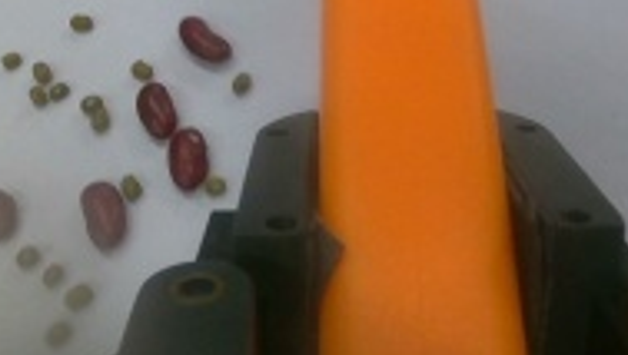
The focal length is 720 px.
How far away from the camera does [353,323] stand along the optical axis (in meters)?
0.077

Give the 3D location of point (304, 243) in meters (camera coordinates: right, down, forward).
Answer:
(-0.001, 0.007, 0.076)

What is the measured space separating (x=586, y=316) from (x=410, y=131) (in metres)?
0.027

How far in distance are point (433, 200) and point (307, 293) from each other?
17 mm

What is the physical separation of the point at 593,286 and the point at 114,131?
0.126 meters

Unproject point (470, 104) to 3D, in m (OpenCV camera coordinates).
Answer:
(0.018, -0.009, 0.083)

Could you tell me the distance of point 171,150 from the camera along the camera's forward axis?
16.6 centimetres

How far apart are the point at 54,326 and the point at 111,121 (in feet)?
0.162

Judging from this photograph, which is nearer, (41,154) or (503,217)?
(503,217)

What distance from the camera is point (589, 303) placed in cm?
7.6

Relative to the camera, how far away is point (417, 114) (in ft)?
0.272

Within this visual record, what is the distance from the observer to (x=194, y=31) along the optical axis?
0.179 m

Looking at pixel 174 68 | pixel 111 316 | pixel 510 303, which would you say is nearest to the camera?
pixel 510 303

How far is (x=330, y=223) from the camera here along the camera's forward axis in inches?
3.27

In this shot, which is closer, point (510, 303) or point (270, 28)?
point (510, 303)

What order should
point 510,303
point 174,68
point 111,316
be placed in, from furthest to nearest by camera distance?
point 174,68
point 111,316
point 510,303

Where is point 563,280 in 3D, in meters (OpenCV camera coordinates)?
(0.026, 0.011, 0.075)

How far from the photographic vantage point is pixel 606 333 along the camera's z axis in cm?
7.3

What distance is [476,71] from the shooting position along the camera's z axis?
0.279ft

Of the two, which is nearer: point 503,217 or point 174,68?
point 503,217

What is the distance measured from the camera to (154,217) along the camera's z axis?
162mm

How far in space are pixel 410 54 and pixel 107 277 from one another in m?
0.098

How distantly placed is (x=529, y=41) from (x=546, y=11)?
0.010 metres
